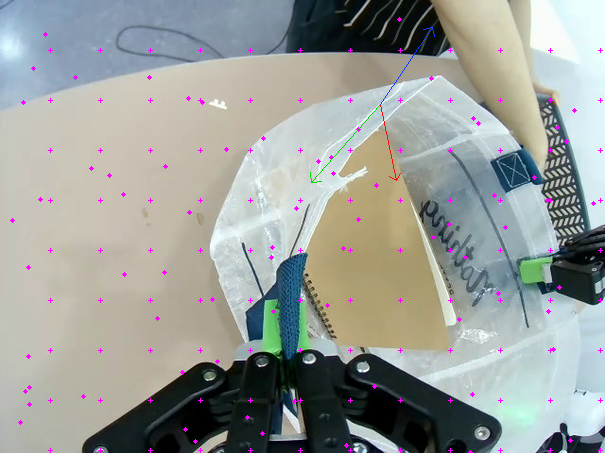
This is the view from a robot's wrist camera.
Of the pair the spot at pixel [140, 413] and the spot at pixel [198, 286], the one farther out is the spot at pixel [198, 286].
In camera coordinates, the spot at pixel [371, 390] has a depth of 9.9 cm.
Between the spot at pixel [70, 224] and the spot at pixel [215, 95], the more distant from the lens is the spot at pixel [215, 95].
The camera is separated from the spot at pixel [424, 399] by 8.8 cm.
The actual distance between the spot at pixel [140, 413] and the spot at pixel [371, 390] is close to 7.0 cm.
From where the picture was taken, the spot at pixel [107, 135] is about 32.3 cm away.
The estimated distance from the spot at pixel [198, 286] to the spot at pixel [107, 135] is 20.1 cm.
